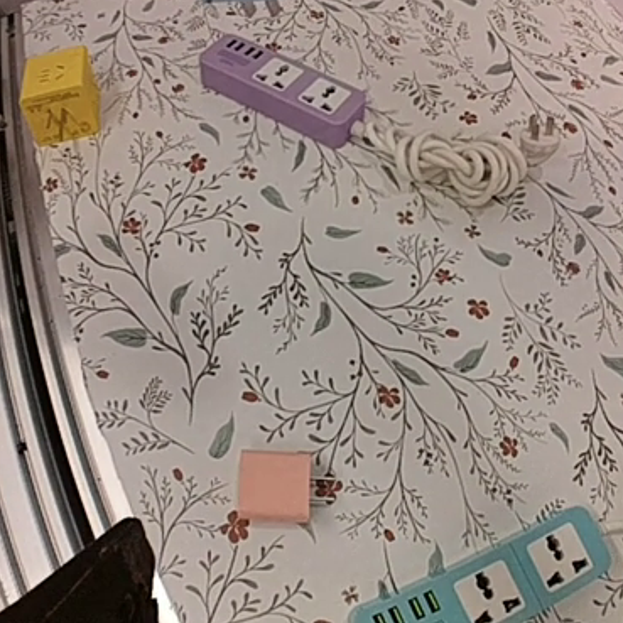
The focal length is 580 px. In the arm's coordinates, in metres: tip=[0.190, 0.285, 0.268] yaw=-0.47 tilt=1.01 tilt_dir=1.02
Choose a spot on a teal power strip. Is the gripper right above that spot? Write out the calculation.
Teal power strip: at (498, 596)
Where the gripper would land: (340, 578)
Error right in the image ~ 0.089 m
Error up in the image ~ -0.014 m
Image right, in the arm's axes = (cos(yaw), sin(yaw)) = (cos(-0.47), sin(-0.47)) = (0.892, -0.453)
Image up, in the arm's axes = (-sin(yaw), cos(yaw)) = (0.453, 0.892)
Move = error right * image right + error up * image up = 0.089 * (0.892, -0.453) + (-0.014) * (0.453, 0.892) = (0.073, -0.053) m
Goal = tip + move = (0.190, 0.285) + (0.073, -0.053) = (0.263, 0.232) m
Length of the move = sqrt(0.073**2 + (-0.053)**2) = 0.090 m
Lined up (within 0.02 m)? 0.090 >= 0.02, so no
